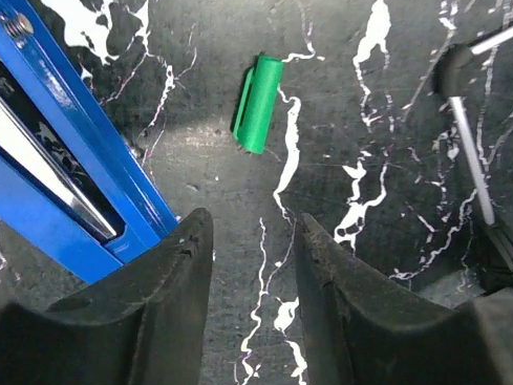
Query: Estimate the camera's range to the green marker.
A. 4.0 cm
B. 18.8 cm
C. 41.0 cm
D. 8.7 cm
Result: B. 18.8 cm
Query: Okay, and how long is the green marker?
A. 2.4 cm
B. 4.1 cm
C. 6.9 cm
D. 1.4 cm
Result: B. 4.1 cm
